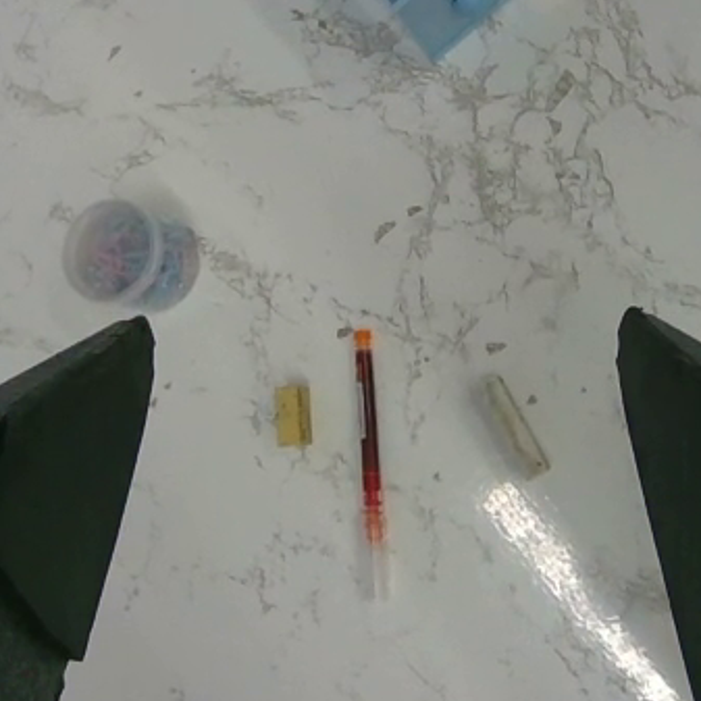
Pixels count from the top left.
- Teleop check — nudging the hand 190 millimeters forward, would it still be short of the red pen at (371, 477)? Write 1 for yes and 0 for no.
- 0
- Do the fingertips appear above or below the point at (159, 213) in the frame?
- below
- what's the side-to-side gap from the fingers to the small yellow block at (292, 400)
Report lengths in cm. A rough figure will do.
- left 5 centimeters
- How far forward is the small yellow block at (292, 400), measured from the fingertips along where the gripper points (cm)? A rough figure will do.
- 13 centimeters
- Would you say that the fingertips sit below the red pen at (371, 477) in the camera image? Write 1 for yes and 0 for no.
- 0
